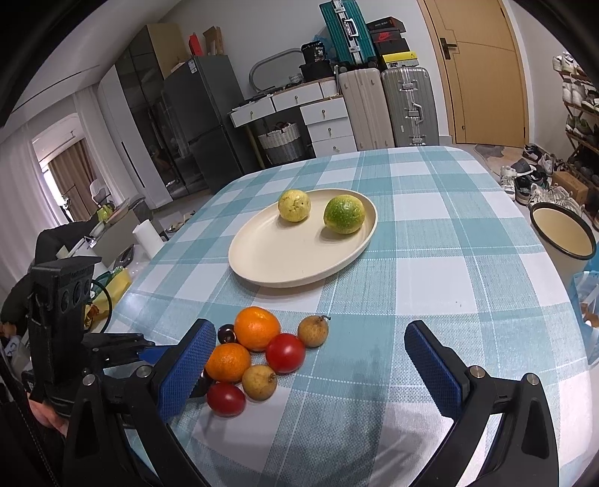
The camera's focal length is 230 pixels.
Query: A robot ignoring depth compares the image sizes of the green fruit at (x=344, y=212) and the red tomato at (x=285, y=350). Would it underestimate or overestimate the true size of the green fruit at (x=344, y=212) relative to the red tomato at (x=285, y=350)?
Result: underestimate
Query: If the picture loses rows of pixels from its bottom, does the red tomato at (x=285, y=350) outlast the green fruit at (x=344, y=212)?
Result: no
